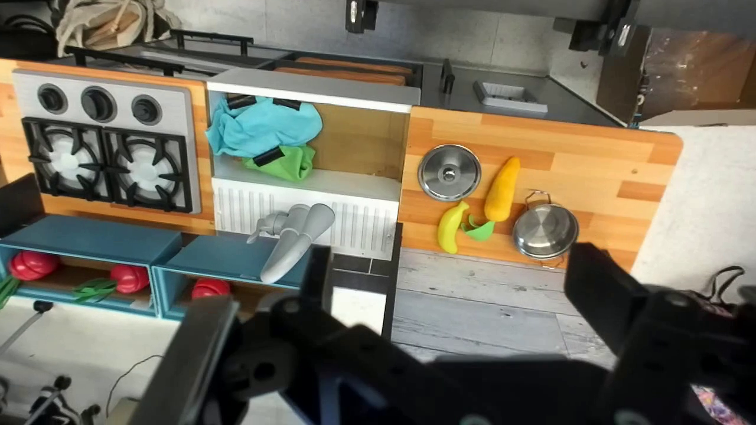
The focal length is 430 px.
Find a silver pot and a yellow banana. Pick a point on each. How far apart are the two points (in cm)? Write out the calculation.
Silver pot: pixel (546, 229), depth ≈ 68.0 cm
Yellow banana: pixel (450, 226), depth ≈ 71.0 cm
Offset across the image ≈ 14.5 cm
Depth offset = 71.0 − 68.0 = 3.0 cm
Straight-line distance = √(offset across the image² + depth offset²) = √(14.5² + 3.0²) = 14.8 cm
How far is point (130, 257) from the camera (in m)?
0.740
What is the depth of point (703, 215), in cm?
126.2
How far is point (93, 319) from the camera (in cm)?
173.3
